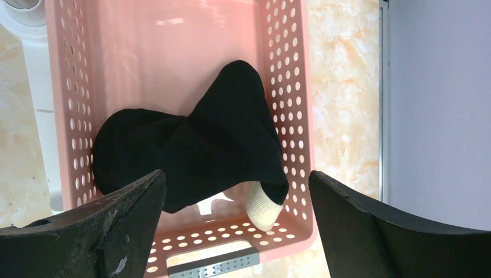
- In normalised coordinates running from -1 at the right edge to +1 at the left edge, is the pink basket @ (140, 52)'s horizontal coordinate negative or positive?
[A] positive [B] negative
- [A]
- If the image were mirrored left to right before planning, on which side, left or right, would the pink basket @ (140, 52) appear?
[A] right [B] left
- [A]
